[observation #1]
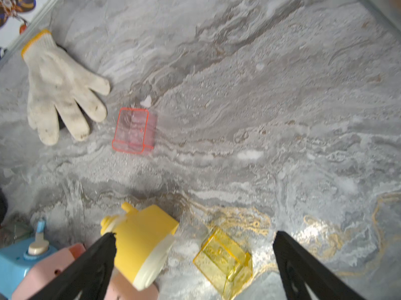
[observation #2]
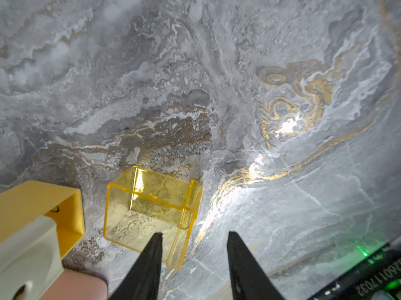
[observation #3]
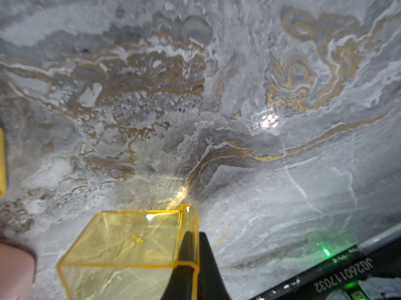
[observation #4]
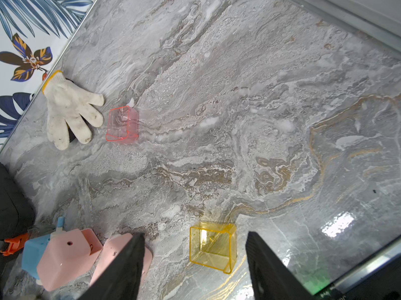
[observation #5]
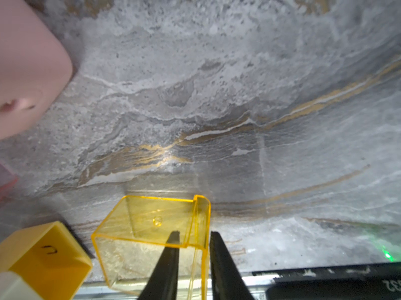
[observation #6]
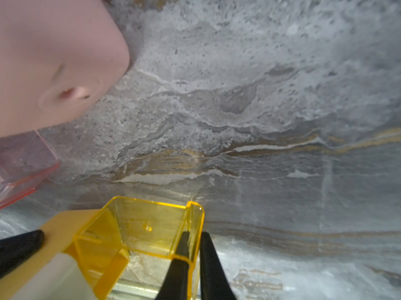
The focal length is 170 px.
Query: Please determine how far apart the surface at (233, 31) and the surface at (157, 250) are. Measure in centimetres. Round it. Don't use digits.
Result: thirteen centimetres
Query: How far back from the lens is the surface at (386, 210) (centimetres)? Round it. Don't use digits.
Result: eight centimetres
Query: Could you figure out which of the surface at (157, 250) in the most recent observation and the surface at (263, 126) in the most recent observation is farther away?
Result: the surface at (157, 250) in the most recent observation
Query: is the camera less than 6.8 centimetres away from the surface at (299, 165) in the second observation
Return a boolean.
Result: false
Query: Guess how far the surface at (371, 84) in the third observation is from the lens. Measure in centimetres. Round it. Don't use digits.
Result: nine centimetres
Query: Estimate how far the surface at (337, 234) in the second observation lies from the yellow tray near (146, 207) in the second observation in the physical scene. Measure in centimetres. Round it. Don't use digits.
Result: fifteen centimetres
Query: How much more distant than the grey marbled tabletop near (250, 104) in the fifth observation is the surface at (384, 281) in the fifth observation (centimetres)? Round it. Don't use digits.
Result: four centimetres
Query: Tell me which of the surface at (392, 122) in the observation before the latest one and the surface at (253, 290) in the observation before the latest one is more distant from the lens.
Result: the surface at (253, 290) in the observation before the latest one
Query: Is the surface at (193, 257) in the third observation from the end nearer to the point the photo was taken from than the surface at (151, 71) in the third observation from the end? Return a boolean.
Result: true
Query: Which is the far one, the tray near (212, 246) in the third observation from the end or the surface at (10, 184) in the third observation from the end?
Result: the surface at (10, 184) in the third observation from the end
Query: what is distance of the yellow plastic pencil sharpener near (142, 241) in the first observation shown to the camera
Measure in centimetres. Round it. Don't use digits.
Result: nineteen centimetres
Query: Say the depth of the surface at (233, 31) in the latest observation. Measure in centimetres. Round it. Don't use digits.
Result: seven centimetres
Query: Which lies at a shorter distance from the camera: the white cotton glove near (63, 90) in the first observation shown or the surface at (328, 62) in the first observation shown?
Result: the surface at (328, 62) in the first observation shown
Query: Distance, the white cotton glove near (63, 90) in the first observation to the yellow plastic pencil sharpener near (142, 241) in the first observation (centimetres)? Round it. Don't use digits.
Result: twenty-nine centimetres
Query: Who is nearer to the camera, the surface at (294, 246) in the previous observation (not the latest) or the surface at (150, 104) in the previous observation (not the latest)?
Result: the surface at (150, 104) in the previous observation (not the latest)
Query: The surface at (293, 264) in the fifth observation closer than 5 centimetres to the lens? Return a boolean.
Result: false
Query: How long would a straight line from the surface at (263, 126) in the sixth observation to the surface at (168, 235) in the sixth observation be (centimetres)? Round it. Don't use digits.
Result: nine centimetres
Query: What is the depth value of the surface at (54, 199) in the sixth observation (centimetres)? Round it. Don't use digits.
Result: thirteen centimetres
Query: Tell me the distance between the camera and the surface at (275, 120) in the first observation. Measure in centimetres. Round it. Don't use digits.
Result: twenty-two centimetres
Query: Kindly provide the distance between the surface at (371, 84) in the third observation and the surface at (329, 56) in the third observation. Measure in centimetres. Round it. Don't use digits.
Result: three centimetres
